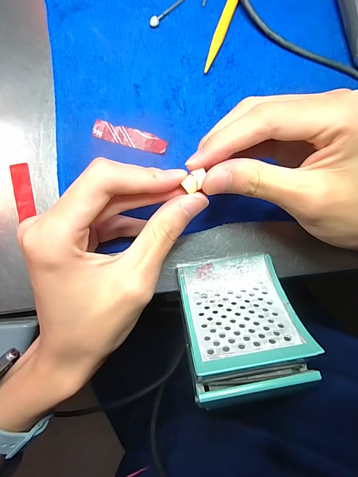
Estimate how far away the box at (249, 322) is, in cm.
20.5
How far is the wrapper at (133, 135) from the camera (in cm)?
23.5
